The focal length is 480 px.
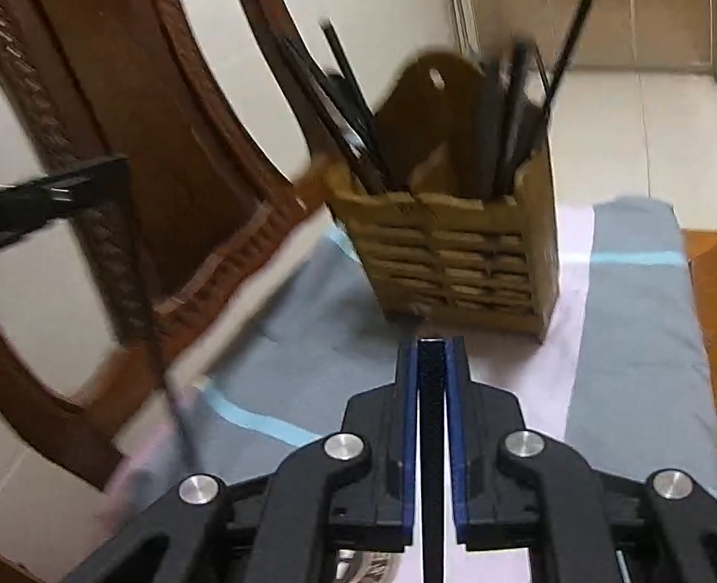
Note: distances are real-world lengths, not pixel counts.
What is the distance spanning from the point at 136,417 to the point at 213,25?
2.565 ft

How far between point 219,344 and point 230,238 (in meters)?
0.093

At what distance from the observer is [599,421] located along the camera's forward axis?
259mm

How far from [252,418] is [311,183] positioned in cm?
22.3

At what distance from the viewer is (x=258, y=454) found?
0.331m

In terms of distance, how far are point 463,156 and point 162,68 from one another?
24.3 centimetres

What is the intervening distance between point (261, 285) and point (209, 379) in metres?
0.120

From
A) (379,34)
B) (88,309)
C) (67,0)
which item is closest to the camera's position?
(67,0)

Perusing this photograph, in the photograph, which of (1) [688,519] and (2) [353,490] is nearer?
(1) [688,519]

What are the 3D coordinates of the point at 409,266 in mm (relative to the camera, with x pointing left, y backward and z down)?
(-36, -344, -18)

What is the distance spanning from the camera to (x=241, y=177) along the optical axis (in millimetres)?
394

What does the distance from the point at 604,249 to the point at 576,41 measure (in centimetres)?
20.2

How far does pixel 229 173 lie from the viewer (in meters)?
0.383

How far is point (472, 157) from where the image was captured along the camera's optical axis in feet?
1.037

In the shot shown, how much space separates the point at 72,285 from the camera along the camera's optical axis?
1.880 ft

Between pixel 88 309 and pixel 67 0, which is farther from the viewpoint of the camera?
pixel 88 309

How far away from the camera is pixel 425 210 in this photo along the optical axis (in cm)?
29.4

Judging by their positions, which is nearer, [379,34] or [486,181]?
[486,181]

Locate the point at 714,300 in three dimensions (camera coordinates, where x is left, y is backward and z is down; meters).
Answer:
(-0.268, -0.293, 0.015)

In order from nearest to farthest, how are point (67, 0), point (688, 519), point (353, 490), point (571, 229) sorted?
point (688, 519) → point (353, 490) → point (67, 0) → point (571, 229)

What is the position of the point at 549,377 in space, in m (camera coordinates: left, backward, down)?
(-0.125, -0.300, 0.060)

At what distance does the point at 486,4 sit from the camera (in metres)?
1.871

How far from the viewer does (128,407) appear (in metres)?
0.309
